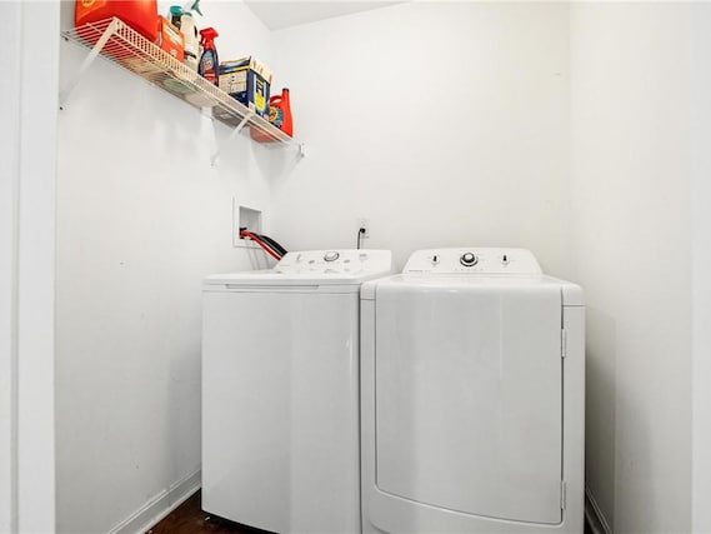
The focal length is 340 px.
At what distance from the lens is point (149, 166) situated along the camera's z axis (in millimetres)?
1317

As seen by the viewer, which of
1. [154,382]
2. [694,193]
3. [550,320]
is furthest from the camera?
[154,382]

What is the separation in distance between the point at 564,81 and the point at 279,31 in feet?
5.44

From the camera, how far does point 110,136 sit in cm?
117

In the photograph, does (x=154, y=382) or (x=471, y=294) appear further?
(x=154, y=382)

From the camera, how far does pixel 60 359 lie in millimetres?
1039

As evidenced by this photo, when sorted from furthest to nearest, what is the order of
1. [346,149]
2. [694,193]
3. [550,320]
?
[346,149], [550,320], [694,193]

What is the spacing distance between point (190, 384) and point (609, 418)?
1.61m

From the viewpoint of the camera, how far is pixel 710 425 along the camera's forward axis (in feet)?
1.74

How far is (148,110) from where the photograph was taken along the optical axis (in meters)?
1.31

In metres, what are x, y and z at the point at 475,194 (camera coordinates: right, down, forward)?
(0.63, -0.38, 1.75)

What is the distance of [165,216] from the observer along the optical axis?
1386 mm

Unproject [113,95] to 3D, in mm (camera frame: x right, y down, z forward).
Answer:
(-807, -572, 1184)

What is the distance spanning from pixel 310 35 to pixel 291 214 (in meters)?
1.07

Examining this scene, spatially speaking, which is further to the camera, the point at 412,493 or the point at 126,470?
the point at 126,470

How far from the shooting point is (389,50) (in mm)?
1901

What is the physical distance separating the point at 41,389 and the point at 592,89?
1.78 m

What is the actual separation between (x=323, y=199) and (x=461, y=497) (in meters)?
1.56

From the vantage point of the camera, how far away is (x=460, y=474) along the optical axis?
992 millimetres

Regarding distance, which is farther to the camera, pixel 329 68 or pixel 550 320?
pixel 329 68

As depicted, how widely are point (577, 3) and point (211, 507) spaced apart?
254 centimetres

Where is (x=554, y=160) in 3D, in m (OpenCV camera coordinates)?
(0.98, -0.52, 1.65)

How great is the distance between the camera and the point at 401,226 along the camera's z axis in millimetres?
1865
